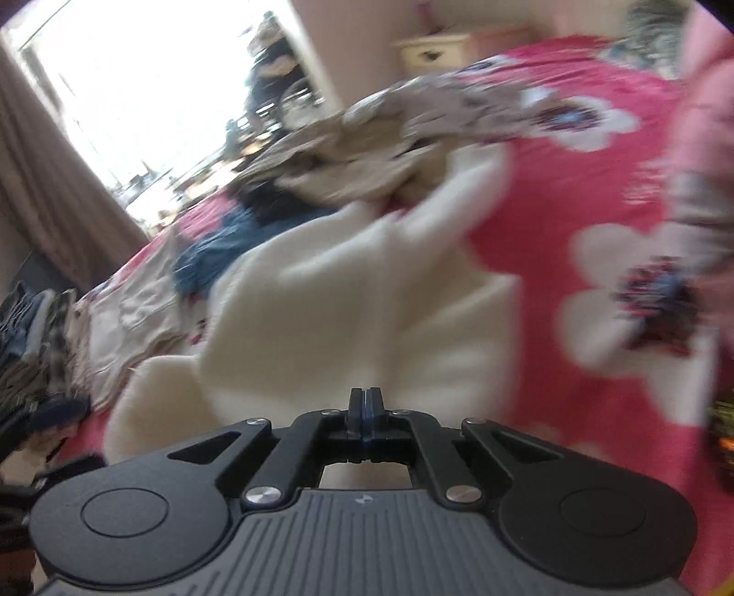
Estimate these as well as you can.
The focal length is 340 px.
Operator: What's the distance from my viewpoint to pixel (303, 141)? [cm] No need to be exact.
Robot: Looks like 54 centimetres.
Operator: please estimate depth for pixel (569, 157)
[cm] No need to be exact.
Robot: I'd estimate 38 centimetres.
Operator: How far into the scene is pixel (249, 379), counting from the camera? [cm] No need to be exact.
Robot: 24 centimetres or so.
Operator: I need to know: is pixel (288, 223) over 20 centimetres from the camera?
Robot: yes
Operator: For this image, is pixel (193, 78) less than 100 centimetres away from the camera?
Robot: no
